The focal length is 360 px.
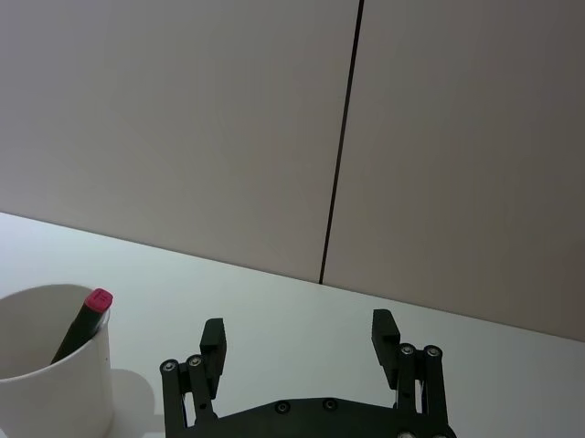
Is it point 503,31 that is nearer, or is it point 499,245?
point 503,31

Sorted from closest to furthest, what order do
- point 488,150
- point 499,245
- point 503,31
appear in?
point 503,31 < point 488,150 < point 499,245

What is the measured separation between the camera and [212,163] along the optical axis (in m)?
0.427

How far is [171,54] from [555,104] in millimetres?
369

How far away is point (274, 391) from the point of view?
328mm

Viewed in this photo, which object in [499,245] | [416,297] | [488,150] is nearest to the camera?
[488,150]

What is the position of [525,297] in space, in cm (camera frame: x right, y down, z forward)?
(26.3, 8.7, 39.9)

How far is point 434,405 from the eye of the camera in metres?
0.128

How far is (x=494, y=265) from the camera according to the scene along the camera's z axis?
1.285 feet

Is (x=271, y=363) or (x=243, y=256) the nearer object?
(x=271, y=363)

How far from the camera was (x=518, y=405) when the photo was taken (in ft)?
1.103

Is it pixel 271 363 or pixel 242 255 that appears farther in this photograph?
pixel 242 255

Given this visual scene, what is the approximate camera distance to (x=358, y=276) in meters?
0.447

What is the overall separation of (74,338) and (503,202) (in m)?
0.384

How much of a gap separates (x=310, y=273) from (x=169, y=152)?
23.0cm

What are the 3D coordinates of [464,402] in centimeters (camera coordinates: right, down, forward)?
(16.4, 17.3, 33.4)

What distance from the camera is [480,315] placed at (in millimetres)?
426

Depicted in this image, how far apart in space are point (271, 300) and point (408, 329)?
160mm

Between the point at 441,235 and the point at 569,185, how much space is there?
0.404 ft

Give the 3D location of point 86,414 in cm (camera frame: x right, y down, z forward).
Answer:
(-14.6, 14.0, 25.5)

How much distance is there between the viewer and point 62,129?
458 mm

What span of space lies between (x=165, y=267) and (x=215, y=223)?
88mm

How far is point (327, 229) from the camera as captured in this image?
1.412ft
